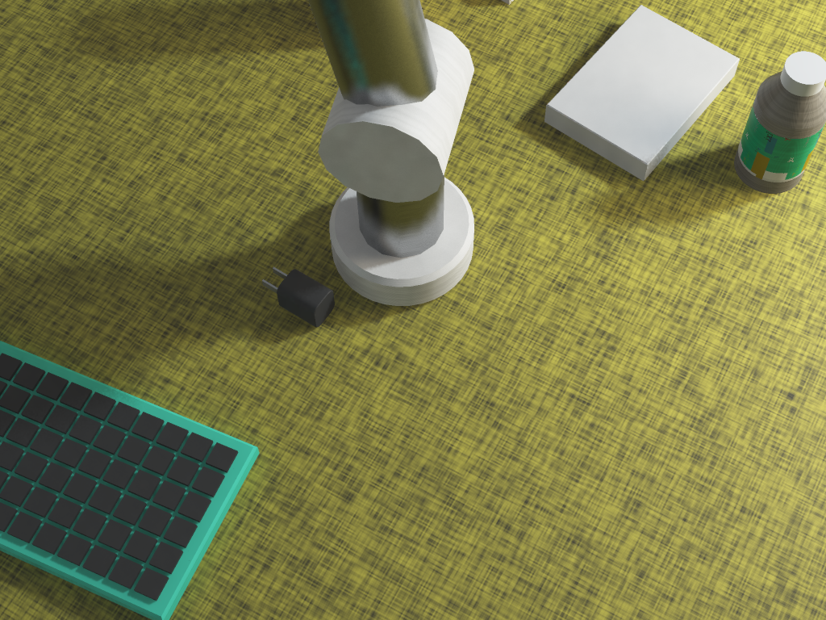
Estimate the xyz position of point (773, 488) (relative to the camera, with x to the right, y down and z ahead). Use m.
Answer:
(0.242, 0.120, 0.848)

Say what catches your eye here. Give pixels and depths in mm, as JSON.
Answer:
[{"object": "charger", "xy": [303, 296], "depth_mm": 894}]

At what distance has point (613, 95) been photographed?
98.9 cm

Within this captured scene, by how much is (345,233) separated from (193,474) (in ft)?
0.669

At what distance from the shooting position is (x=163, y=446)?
2.800 feet

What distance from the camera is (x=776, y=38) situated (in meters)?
1.045

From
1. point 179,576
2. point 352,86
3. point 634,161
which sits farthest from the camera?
point 634,161

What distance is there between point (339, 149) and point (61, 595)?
0.339m

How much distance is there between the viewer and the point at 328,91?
1.022m

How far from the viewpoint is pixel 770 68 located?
1029 mm

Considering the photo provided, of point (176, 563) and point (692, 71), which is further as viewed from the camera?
point (692, 71)

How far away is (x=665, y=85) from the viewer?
993 millimetres

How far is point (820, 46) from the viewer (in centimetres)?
104.0

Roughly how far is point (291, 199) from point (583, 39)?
0.283m

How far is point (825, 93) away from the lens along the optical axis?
2.948 feet

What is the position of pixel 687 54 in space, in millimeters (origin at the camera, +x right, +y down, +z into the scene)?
(219, -204, 1008)

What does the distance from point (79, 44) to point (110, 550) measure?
0.450 m

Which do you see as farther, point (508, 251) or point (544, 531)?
point (508, 251)
